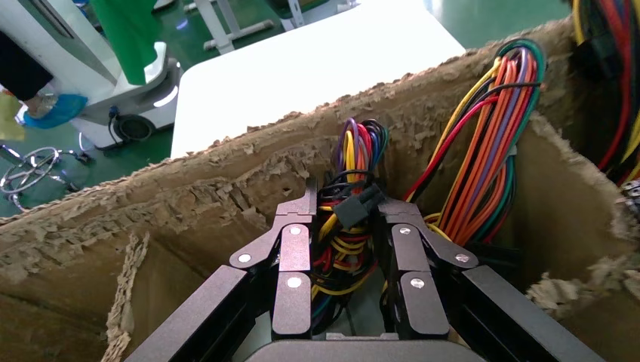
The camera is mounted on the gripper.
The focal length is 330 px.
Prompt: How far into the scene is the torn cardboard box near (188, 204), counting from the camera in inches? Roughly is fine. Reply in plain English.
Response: Maybe 7 inches.

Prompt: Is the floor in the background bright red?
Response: No, the floor is green.

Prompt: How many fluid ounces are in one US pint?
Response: There are 16 fluid ounces in one US pint.

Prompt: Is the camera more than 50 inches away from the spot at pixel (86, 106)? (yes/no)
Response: yes

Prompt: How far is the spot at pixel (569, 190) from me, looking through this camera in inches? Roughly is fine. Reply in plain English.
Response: Looks like 5 inches.

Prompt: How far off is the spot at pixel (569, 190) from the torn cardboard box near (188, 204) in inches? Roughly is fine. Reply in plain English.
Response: ~7 inches

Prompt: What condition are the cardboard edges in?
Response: Torn and ragged

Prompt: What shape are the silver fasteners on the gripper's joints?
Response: Round

